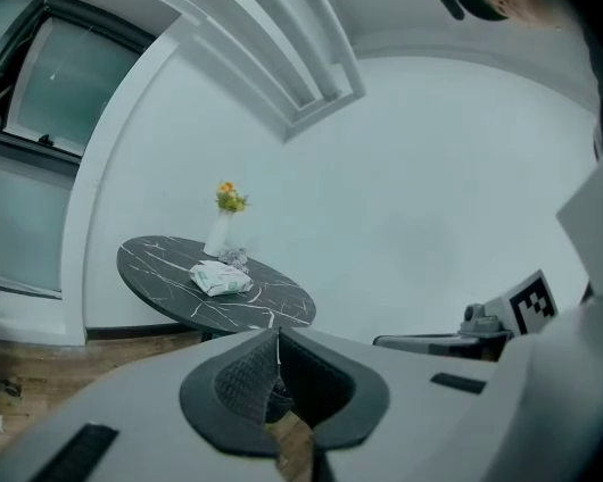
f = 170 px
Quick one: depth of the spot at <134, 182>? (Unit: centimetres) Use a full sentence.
In camera coordinates, the spot at <134, 182> has a depth of 55.1 centimetres.
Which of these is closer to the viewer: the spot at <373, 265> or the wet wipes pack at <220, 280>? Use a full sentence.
Comparing the spot at <373, 265> with the wet wipes pack at <220, 280>, the nearer to the camera is the wet wipes pack at <220, 280>.
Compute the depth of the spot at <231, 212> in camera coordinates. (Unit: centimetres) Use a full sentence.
The estimated depth of the spot at <231, 212> from the camera is 77.0 centimetres.
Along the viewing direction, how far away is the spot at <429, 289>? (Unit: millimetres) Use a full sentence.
The spot at <429, 289> is at a depth of 645 millimetres.
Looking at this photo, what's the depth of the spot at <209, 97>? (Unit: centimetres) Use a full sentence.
Looking through the camera, the spot at <209, 97> is about 68.7 centimetres away.
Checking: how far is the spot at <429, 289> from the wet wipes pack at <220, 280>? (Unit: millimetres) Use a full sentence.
A straight line from the spot at <429, 289> to the wet wipes pack at <220, 280> would be 808 millimetres long.
